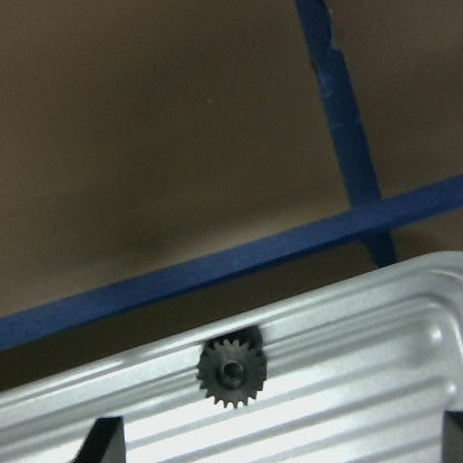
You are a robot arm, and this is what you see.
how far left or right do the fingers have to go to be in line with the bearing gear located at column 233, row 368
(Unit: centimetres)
left by 1.4

